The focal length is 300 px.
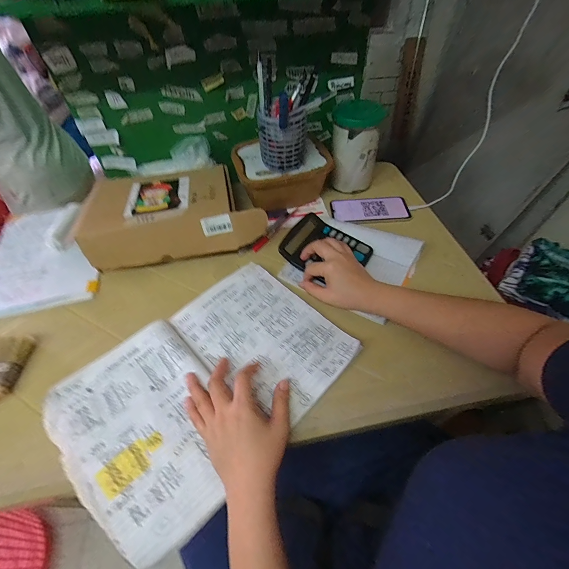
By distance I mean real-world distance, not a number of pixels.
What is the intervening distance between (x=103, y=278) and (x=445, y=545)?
59.4 cm

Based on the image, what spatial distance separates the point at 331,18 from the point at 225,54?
20.3 cm

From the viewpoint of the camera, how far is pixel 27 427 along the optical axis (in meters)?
0.39

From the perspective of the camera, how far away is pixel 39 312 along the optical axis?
0.50 m

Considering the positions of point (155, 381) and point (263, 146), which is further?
point (263, 146)

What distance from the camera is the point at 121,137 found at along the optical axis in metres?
0.65

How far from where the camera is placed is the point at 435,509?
26.2 cm

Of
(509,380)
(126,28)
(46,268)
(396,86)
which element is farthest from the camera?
(396,86)

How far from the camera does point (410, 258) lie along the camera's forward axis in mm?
527

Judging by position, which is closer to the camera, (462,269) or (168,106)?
(462,269)

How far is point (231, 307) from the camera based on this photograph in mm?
485

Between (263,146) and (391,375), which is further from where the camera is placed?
(263,146)

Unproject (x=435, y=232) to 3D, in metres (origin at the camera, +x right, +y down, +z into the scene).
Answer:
(0.291, -0.101, 0.578)

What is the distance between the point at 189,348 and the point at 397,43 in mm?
1634

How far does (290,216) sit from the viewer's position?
636 mm

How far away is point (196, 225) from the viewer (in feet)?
1.71

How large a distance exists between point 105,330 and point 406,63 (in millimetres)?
1644

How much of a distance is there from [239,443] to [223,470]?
39mm

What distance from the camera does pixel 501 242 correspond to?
3.649 feet

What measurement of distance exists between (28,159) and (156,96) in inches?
20.95

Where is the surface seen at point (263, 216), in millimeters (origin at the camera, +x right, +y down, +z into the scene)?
(-38, -123, 538)

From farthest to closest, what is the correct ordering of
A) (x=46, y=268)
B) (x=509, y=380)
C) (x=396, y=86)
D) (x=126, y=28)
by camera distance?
(x=396, y=86), (x=46, y=268), (x=126, y=28), (x=509, y=380)

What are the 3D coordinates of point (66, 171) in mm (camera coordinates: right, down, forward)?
(-686, -356, 941)
